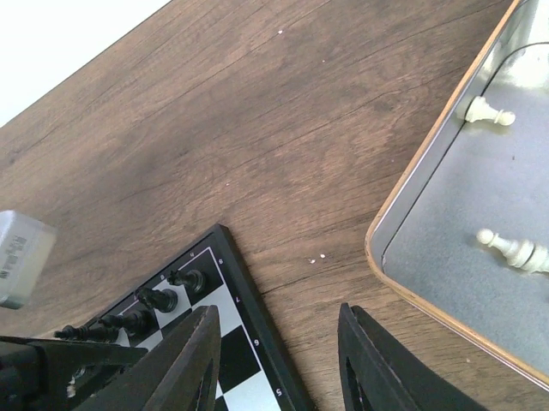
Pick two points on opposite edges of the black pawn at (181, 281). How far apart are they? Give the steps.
Physical size ≈ 2.8 cm
Edge pixels: (167, 281), (205, 281)
Apparent size = 205 - 167 = 38 px
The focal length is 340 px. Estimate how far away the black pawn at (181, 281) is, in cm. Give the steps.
Depth = focal length * physical size / apparent size = 340 * 2.8 / 38 = 25.1 cm
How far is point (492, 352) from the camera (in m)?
0.17
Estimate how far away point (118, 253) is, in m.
0.32
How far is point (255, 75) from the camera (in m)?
0.32
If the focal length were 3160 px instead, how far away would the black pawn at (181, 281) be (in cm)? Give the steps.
Depth = focal length * physical size / apparent size = 3160 * 2.8 / 38 = 232.8 cm
